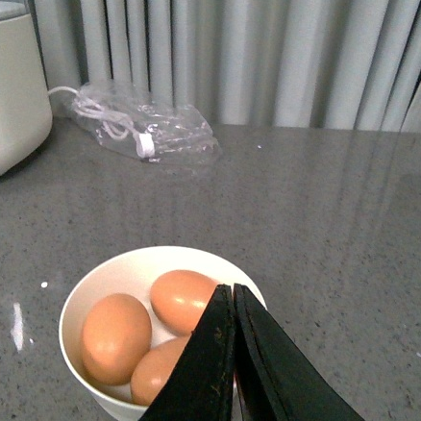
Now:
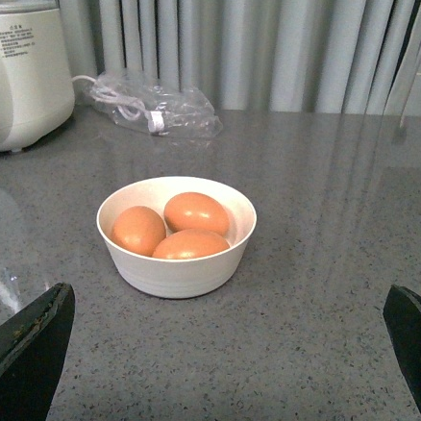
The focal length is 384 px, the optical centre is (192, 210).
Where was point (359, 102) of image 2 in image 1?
[374, 116]
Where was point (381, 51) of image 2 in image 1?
[401, 61]
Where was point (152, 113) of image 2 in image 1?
[141, 136]
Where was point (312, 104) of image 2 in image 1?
[322, 116]
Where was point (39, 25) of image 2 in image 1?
[3, 38]
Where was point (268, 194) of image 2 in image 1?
[277, 249]
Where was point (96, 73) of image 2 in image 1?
[79, 82]
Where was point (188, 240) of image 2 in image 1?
hidden
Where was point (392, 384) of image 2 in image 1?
out of view
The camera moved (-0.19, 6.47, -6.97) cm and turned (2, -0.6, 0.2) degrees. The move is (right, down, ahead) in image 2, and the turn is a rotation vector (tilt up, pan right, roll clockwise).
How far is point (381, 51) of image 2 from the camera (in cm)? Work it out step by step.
In image 1: (401, 61)
Lens distortion: small
Without the rotation = (401, 61) rotated by (-2, 0.6, -0.2) degrees = (403, 75)
Parallax in y = 75 − 51 = 24 px
Pixels from centre = 75 − 210 = -135 px
Depth = (focal length × move down − pixels from centre × move ahead) ÷ parallax = (384 × 6.47 − (-135) × (-6.97)) ÷ 24 = (2484.48 − 940.95) ÷ 24 = 1543.53 ÷ 24 = 64.3 cm
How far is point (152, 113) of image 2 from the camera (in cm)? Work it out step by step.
In image 1: (141, 136)
Lens distortion: small
Without the rotation = (141, 136) rotated by (-2, 0.6, -0.2) degrees = (145, 150)
Parallax in y = 150 − 113 = 37 px
Pixels from centre = 150 − 210 = -60 px
Depth = (focal length × move down − pixels from centre × move ahead) ÷ parallax = (384 × 6.47 − (-60) × (-6.97)) ÷ 37 = (2484.48 − 418.2) ÷ 37 = 2066.28 ÷ 37 = 55.8 cm
